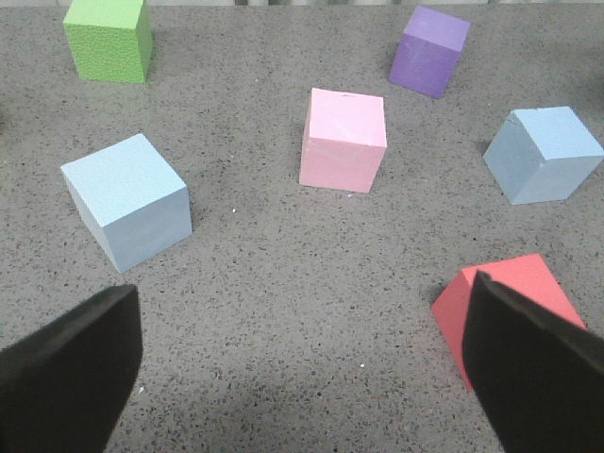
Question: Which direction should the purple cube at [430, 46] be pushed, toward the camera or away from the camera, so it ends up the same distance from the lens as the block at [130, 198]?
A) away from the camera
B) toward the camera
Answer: B) toward the camera

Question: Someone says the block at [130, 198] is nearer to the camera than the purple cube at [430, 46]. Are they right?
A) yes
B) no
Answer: A) yes

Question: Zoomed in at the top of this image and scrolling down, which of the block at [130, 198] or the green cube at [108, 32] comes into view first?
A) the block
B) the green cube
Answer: B) the green cube

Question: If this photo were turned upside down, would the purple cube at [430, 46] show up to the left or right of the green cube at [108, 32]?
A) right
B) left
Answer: B) left

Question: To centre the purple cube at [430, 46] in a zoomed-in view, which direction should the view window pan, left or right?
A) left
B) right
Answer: B) right

